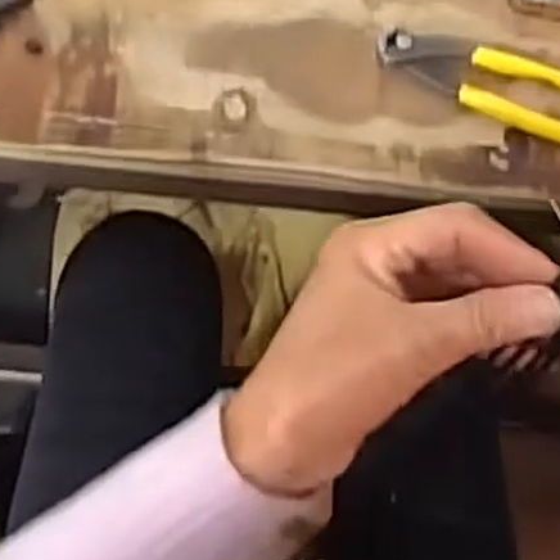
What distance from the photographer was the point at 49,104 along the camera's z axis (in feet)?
1.874

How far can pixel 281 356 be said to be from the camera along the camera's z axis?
353 millimetres

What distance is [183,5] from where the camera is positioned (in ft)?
1.963

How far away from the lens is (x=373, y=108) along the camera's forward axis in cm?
57.3

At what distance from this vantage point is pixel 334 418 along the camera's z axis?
0.340 m

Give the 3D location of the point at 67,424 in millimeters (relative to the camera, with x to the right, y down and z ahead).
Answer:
(-131, 88, 616)

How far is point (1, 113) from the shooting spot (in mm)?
568

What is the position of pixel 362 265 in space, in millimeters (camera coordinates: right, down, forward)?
(31, -6, 354)

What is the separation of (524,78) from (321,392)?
1.053ft

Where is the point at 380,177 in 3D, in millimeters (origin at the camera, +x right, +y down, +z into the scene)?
(61, -61, 558)

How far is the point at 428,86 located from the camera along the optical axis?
576mm

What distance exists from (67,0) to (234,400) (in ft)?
1.151

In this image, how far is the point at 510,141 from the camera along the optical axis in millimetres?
564

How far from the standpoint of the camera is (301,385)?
1.124 ft
